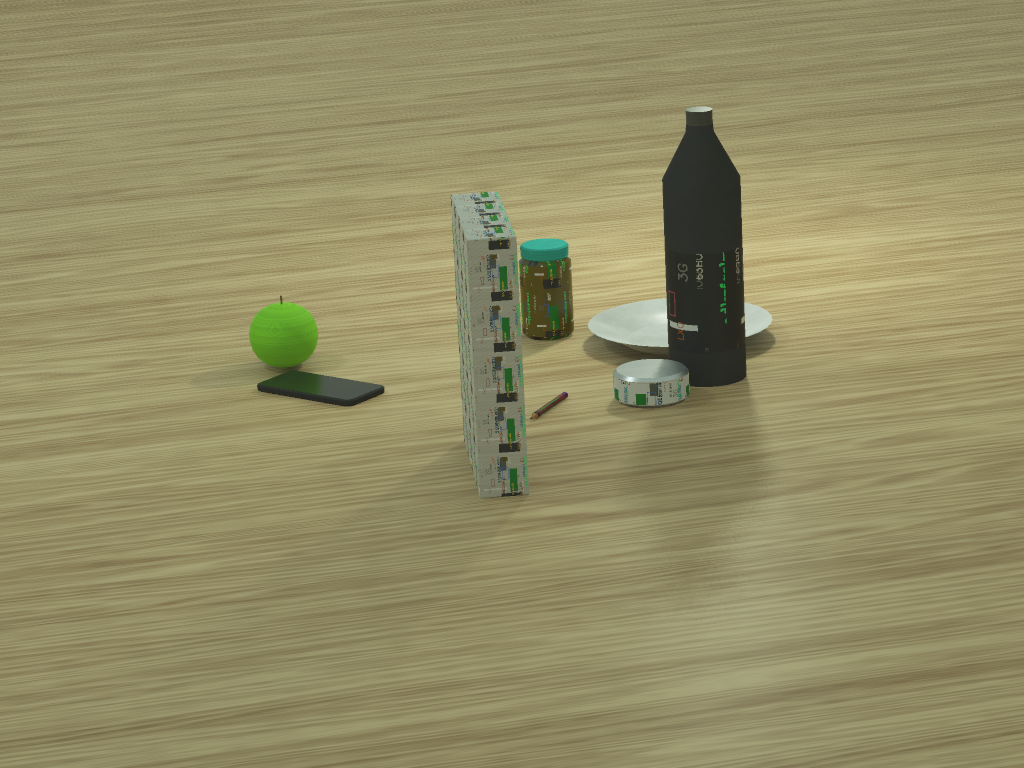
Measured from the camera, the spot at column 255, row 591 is 11.1 ft away.
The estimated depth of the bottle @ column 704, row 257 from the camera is 12.8 ft.
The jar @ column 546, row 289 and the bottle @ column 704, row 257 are 1.0 ft apart.
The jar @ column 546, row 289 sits 13.6 ft from the camera.
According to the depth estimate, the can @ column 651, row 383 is 12.7 ft from the camera.
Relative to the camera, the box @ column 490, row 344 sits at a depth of 11.7 ft.
